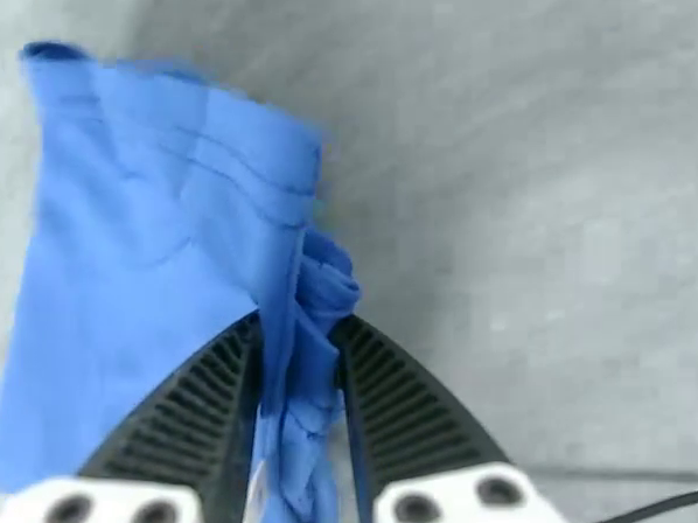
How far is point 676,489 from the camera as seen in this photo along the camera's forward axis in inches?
6.88

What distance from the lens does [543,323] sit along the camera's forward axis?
173 millimetres

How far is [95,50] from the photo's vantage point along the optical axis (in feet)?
0.64

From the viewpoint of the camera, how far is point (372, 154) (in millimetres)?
183

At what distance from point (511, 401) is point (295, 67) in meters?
0.14

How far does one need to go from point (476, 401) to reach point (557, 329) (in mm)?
36

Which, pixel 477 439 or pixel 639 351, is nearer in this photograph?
pixel 477 439

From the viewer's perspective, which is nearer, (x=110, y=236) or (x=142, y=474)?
(x=142, y=474)

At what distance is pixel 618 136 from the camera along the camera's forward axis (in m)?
0.16

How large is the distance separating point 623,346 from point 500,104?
8.5 centimetres

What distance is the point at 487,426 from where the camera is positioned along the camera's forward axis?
0.608 ft

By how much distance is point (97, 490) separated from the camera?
0.07 meters

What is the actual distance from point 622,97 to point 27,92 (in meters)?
0.21

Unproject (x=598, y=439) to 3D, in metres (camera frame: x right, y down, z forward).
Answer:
(0.081, 0.058, 0.177)

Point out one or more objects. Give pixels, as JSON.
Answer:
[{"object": "blue shirt", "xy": [141, 209]}]

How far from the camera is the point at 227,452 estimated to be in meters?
0.09

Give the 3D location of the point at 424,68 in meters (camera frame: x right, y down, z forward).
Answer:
(0.024, -0.062, 0.171)

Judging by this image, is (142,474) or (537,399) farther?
(537,399)
